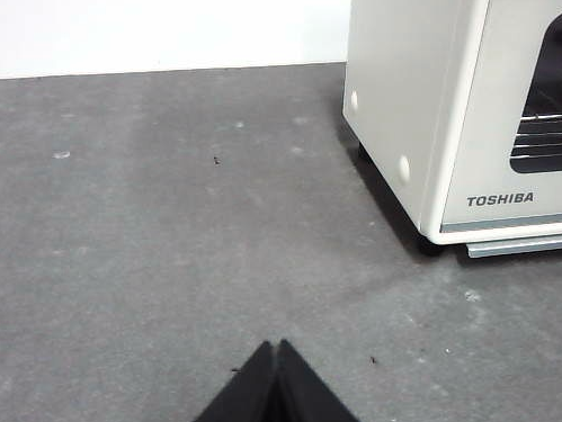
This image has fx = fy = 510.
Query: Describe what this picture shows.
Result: Part of a white appliance with a dark front window stands on a scuffed grey surface in front of a white background, with dark gripper tips at the bottom edge.
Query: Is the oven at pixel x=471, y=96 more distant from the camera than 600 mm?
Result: no
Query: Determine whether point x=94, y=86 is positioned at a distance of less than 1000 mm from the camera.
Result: yes
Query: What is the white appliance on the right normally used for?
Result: Toasting or baking food
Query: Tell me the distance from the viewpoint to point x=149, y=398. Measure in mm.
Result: 252 mm
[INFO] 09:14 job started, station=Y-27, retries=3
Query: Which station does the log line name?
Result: The log line names station Y-27.
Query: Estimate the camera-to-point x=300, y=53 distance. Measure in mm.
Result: 735 mm
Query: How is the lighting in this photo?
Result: Bright and fairly even
